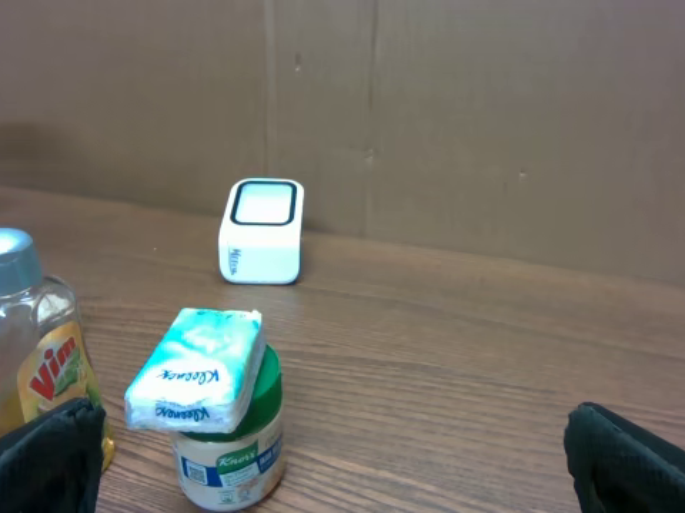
<question>Sweeping upward from the bottom border of the picture, would the jar be reached after the bottle at (27, 369)?</question>
<answer>no</answer>
<question>Which way would a fan aimed from the bottle at (27, 369) at the jar push the air, left or right as seen by the camera?</question>
<answer>right</answer>
<question>If you ran np.fliplr on the photo, which side would the jar appear on, right or left?</question>
<answer>right</answer>
<question>Suppose a robot must pull the teal-and-white soft packet at (189, 391), not push it, so it ends up further off-centre in the image. Which side of the teal-and-white soft packet at (189, 391) should the gripper hold, right or left?</question>
<answer>left</answer>
<question>Working leftmost-first in the camera view, which should be grasped before the other, the bottle at (27, 369) or the green lid?</question>
<answer>the bottle</answer>
